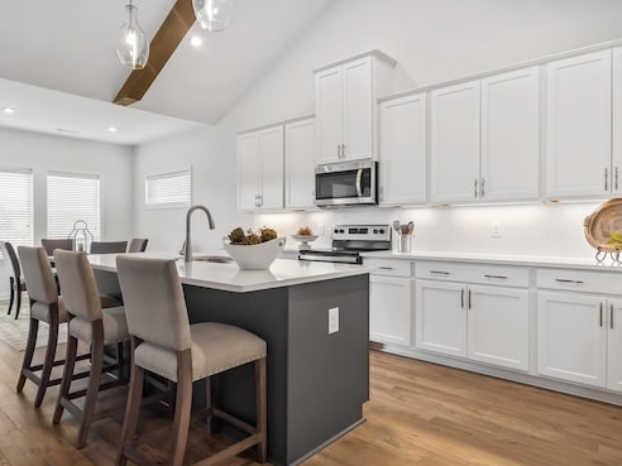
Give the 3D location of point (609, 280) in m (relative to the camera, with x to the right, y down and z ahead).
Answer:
(1.91, 0.31, 2.73)

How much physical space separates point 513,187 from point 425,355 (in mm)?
1557

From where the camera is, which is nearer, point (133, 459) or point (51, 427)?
point (133, 459)

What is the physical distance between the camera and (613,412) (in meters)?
2.70

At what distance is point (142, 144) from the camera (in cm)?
801

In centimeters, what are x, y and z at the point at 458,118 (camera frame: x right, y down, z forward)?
(126, -98, 362)

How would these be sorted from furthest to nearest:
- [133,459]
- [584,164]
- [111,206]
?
[111,206], [584,164], [133,459]

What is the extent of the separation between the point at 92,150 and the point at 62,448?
6.62 metres

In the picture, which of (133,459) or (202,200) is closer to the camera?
(133,459)

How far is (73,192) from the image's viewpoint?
7.40 m

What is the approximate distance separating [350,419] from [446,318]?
1.39 m

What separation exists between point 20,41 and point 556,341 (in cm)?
545

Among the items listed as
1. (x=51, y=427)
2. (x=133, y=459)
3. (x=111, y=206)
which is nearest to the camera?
(x=133, y=459)

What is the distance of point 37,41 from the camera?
168 inches

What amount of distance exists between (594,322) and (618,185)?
937 mm

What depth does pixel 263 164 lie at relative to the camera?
5.31m

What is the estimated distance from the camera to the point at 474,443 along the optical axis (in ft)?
7.46

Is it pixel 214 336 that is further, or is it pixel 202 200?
pixel 202 200

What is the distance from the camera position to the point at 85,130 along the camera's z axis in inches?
267

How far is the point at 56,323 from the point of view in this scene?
2.63 metres

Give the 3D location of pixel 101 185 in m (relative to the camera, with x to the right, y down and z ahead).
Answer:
(-3.88, -0.89, 7.80)

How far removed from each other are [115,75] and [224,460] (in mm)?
4672

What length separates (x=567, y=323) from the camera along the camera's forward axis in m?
2.89
